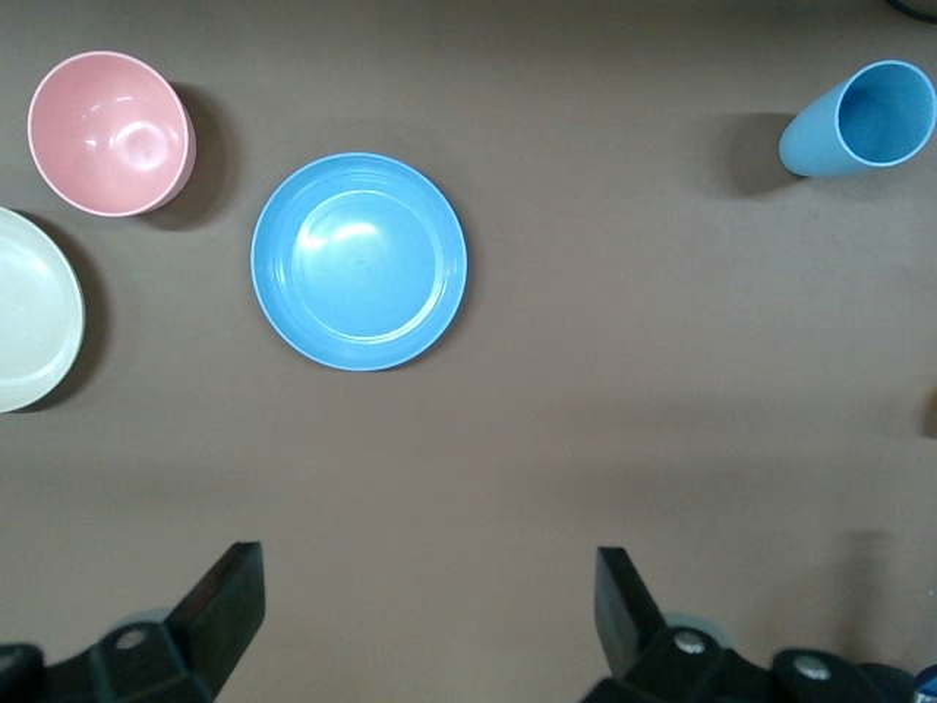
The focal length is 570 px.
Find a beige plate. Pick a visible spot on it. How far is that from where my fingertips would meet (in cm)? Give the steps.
Where the fingertips would meet: at (434, 560), depth ≈ 16.4 cm
Beige plate: at (30, 308), depth ≈ 54.3 cm
Forward = object depth - fingertip depth = 54.3 - 16.4 = 37.9 cm
Right of the fingertips ≈ -41.7 cm
Down from the fingertips ≈ -10.4 cm
Distance = √(forward² + right² + down²) = √(37.9² + (-41.7)² + (-10.4)²) = 57.3 cm
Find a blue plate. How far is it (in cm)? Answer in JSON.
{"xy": [359, 262], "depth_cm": 54.0}
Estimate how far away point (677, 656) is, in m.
0.100
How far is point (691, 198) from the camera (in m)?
0.538
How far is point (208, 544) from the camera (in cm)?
57.8
